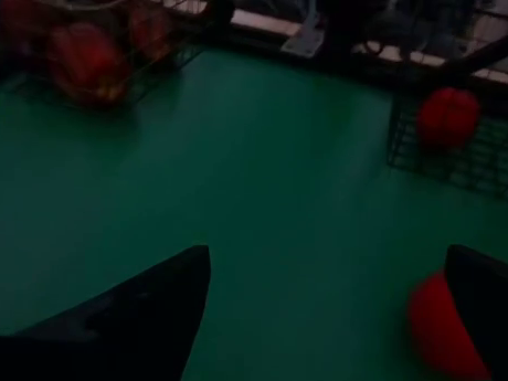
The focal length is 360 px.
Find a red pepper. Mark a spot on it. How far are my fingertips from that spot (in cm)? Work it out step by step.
Where the fingertips would meet: pixel (332, 264), depth ~ 11.0 cm
Red pepper: pixel (90, 66), depth ~ 35.5 cm
Forward = object depth - fingertip depth = 35.5 - 11.0 = 24.5 cm
Right of the fingertips ~ -22.0 cm
Down from the fingertips ~ -15.4 cm
Total distance = sqrt(forward**2 + right**2 + down**2) = sqrt(24.5**2 + (-22.0)**2 + (-15.4)**2) = 36.4 cm
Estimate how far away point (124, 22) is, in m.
0.416
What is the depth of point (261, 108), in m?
0.444
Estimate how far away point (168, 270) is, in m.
0.086
